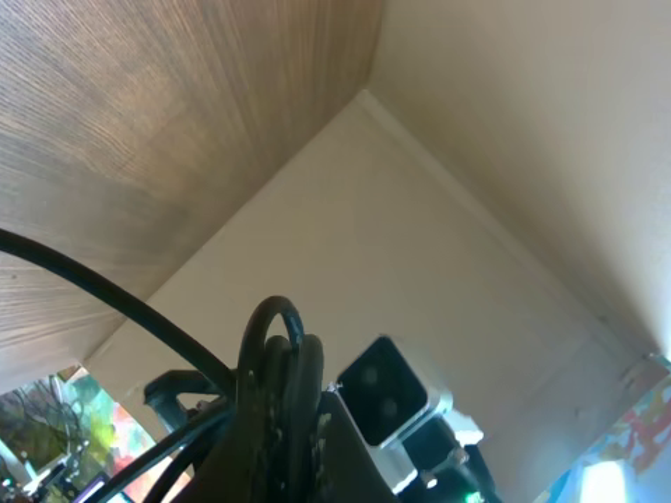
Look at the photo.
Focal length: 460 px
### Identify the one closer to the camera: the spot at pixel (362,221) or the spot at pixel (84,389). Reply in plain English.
Going with the spot at pixel (362,221).

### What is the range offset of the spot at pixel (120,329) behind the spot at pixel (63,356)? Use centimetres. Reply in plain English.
14.2 cm farther.

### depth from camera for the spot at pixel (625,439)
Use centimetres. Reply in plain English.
Estimated at 232.7 cm.

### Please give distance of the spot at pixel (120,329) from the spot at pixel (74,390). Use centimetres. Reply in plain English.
About 174.0 cm apart.

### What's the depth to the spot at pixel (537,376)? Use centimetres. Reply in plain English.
I'd say 86.6 cm.

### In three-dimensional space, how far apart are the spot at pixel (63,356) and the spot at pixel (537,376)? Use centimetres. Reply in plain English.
Close to 84.2 cm.

